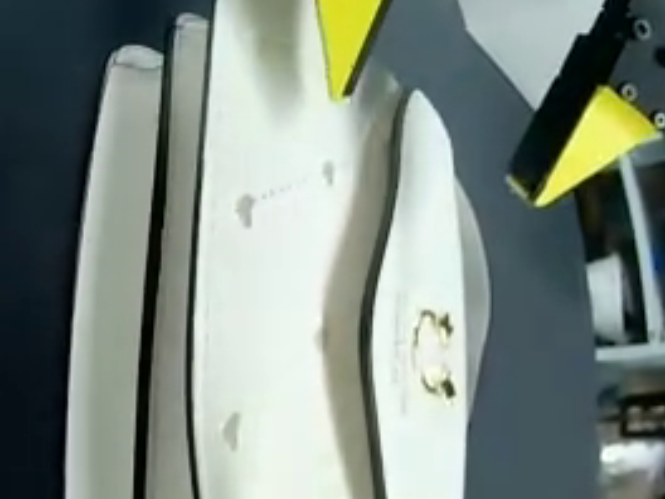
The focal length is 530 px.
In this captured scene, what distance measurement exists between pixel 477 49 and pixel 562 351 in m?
0.298

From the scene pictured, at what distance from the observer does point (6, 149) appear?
12.7 cm

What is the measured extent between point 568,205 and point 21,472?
0.657 m

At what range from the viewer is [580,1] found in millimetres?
422

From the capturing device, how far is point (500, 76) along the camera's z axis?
20.36 inches

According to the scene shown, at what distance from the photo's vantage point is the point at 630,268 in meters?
2.472

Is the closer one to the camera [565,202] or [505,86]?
[505,86]

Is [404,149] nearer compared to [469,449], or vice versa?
[404,149]

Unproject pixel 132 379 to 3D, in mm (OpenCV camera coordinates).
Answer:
(-54, 35, 135)

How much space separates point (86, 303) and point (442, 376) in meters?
0.110

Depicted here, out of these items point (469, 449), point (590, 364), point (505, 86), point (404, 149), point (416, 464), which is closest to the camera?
point (416, 464)

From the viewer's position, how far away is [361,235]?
0.150 meters

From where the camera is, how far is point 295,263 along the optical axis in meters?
0.127

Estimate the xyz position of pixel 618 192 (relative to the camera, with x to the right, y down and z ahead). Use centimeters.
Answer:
(163.8, -40.3, 274.9)

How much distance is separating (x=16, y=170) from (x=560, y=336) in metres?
0.489

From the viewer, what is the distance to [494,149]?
0.436 metres

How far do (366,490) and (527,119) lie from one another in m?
0.524

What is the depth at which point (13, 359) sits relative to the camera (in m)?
0.115

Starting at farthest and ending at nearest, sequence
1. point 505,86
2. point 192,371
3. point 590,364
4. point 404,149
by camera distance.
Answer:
point 590,364
point 505,86
point 404,149
point 192,371

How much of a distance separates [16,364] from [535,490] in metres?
0.399

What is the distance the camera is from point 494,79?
1.634ft

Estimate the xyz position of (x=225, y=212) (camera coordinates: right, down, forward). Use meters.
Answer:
(-0.022, -0.008, 0.111)

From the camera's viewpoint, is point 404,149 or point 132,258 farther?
point 404,149
